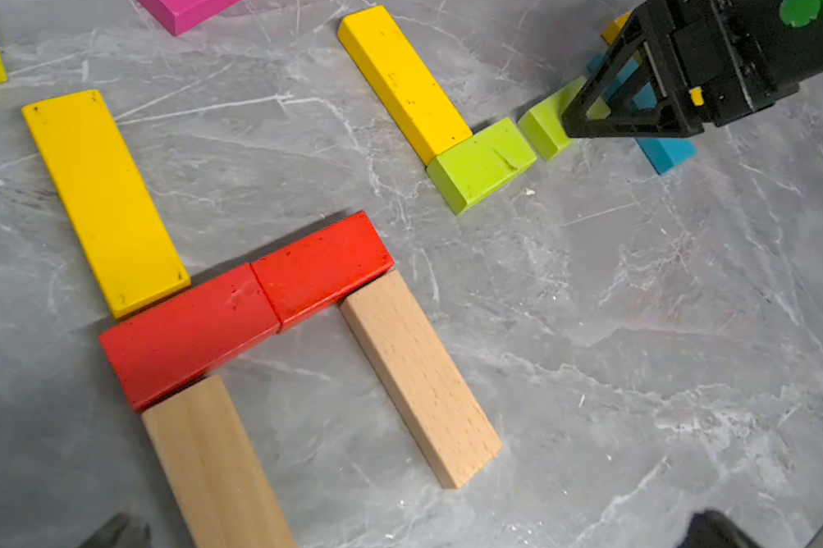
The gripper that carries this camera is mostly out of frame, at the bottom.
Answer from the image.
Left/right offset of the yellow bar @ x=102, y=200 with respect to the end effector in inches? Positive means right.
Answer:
-5.1
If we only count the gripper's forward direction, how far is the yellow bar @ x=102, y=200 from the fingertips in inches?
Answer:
5.5
